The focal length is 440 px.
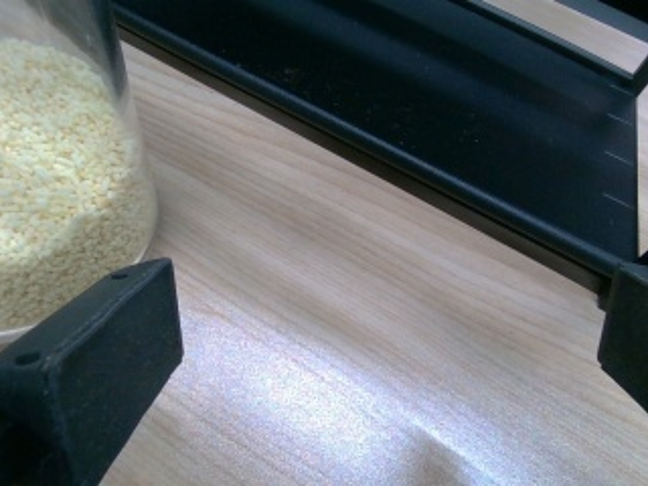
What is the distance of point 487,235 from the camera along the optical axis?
228 mm

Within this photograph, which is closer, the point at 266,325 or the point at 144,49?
the point at 266,325

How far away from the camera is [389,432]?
0.510ft

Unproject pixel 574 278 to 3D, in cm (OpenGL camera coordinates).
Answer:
(12.8, -1.8, -21.7)

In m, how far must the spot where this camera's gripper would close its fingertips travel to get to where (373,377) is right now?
0.07

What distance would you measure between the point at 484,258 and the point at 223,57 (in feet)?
0.59

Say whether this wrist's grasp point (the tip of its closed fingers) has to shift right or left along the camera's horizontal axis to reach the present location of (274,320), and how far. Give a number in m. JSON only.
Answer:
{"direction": "left", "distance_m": 0.035}

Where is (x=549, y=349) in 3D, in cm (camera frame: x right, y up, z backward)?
(10.1, -4.8, -19.1)

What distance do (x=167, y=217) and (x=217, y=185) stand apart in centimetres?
3.2

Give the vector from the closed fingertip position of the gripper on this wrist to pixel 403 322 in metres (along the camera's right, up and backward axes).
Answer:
(0.019, -0.028, -0.074)

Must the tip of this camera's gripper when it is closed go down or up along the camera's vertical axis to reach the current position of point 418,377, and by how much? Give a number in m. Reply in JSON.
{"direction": "down", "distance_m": 0.046}

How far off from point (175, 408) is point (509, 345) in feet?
0.45

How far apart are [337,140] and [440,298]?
111mm

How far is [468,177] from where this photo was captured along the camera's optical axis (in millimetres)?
224

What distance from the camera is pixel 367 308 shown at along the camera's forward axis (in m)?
0.19

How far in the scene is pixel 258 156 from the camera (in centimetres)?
23.4

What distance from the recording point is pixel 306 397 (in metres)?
0.16

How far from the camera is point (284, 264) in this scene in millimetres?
195

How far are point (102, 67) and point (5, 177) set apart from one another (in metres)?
0.04

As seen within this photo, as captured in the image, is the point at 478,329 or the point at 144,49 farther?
the point at 144,49

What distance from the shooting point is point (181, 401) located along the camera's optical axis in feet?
0.49

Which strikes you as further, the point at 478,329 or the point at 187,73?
the point at 187,73

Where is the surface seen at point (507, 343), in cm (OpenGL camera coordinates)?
(8.1, -4.4, -18.9)

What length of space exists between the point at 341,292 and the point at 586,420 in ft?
0.37

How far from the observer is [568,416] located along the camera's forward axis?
17.2 centimetres
